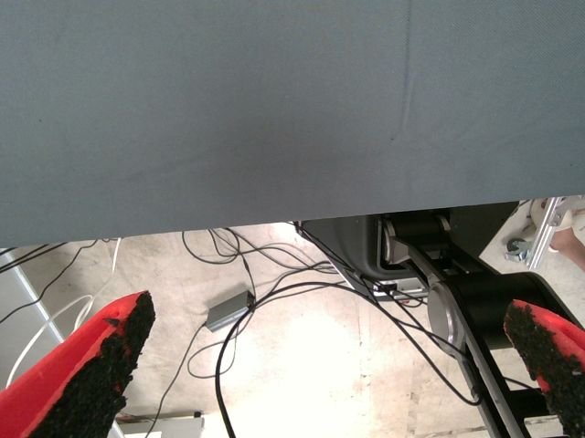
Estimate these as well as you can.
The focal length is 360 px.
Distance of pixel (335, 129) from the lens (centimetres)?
I'd say 27.0 cm.
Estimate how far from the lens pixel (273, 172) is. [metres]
Looks like 0.285 m.
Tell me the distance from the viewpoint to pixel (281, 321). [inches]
Estimated at 60.9 in.
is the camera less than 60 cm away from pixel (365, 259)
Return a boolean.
false
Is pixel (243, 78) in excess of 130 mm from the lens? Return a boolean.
true
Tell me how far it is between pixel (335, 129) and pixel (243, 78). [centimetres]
Estimated: 7.6 cm.
